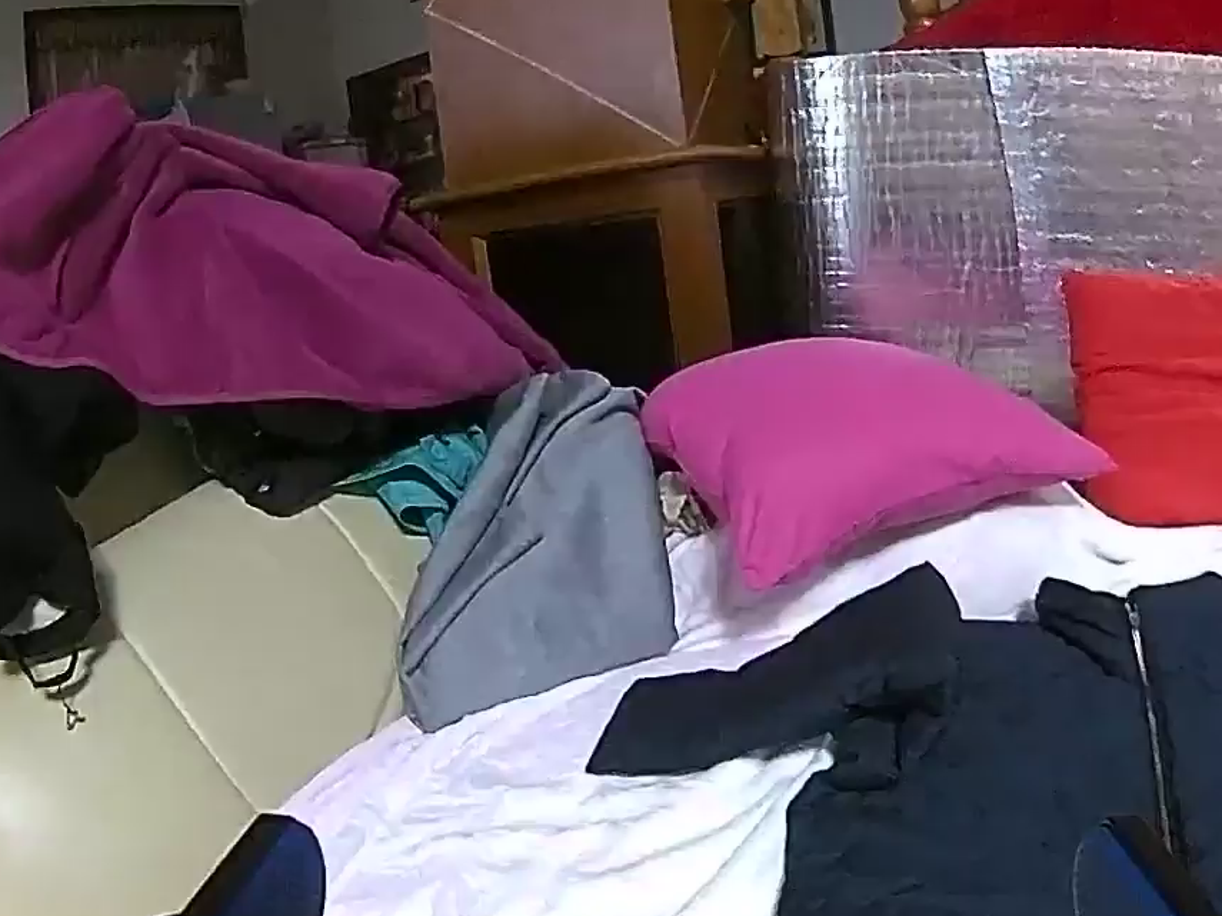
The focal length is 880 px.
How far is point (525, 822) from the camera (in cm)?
59.8
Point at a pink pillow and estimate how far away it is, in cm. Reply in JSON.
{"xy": [811, 443], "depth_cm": 77.3}
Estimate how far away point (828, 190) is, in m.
1.148
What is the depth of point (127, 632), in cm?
56.5
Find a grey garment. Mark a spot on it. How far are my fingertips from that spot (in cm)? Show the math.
Where the fingertips would meet: pixel (692, 795), depth ≈ 13.1 cm
Grey garment: pixel (540, 585), depth ≈ 80.6 cm
Ahead = object depth - fingertip depth = 80.6 - 13.1 = 67.5 cm
Right of the fingertips ≈ -14.2 cm
Down from the fingertips ≈ -1.8 cm
Straight-line distance = √(ahead² + right² + down²) = √(67.5² + (-14.2)² + (-1.8)²) = 69.0 cm
